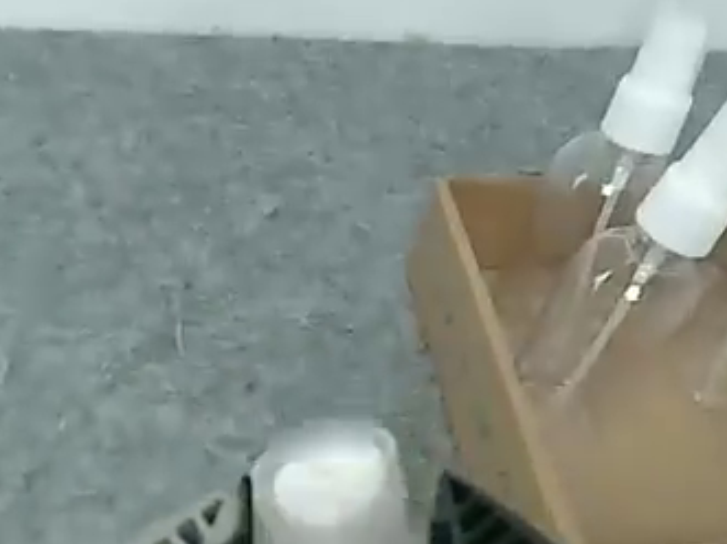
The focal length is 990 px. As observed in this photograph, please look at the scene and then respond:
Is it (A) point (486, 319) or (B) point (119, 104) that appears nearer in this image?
(A) point (486, 319)

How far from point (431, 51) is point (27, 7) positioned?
0.195 metres

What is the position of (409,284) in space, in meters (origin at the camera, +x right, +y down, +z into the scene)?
(0.019, 0.005, 0.400)

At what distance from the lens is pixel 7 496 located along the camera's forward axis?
304 millimetres

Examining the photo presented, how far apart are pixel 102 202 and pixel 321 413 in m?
0.128

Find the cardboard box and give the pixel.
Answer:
(473, 360)

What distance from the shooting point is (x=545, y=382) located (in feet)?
1.235

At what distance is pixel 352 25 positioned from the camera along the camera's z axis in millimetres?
529

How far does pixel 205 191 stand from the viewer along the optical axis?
1.357 ft

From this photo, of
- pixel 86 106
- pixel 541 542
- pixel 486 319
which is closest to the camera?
pixel 541 542

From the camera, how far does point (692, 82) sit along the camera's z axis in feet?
1.045

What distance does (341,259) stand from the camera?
0.403 meters

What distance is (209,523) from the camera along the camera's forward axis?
119 millimetres

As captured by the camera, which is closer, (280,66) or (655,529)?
(655,529)

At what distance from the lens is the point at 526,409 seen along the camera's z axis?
1.013 feet

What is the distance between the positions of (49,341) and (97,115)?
0.414 ft

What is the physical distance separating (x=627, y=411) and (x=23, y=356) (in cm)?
22.5

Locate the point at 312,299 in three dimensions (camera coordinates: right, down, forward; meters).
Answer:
(-0.020, 0.011, 0.384)
